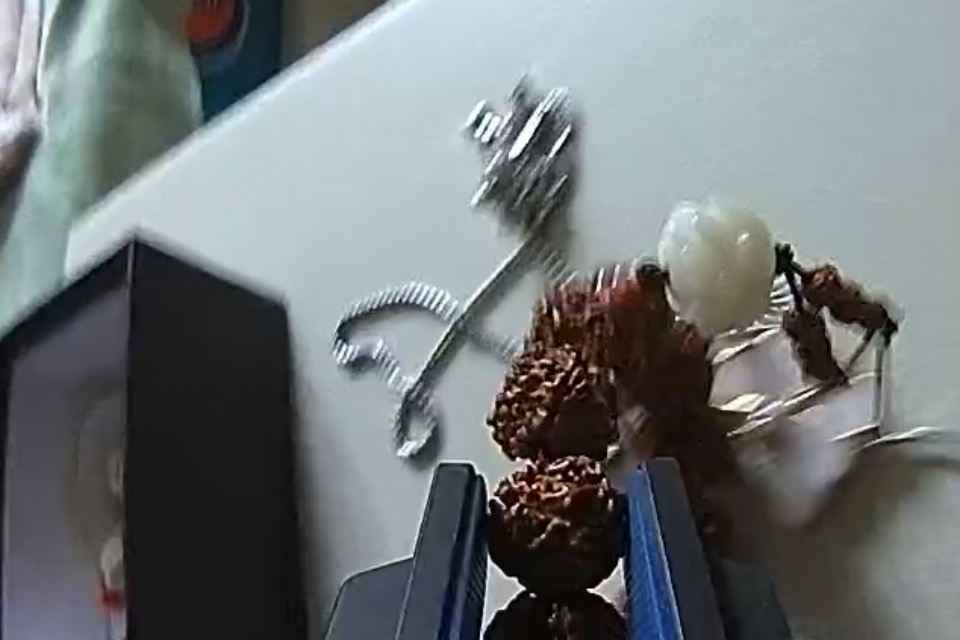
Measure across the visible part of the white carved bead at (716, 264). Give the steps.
Real span ≈ 2.4 cm
Edge pixels: (716, 201), (716, 341)
Span in the image = 341 - 201 = 140 px
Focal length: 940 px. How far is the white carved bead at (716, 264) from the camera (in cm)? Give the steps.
Distance from the camera = focal length * real span / span in the image = 940 * 2.4 / 140 = 16.1 cm
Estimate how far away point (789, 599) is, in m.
0.165
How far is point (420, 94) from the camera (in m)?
0.277
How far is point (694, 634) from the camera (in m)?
0.080
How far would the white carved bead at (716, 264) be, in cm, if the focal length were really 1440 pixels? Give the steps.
Distance from the camera = focal length * real span / span in the image = 1440 * 2.4 / 140 = 24.7 cm
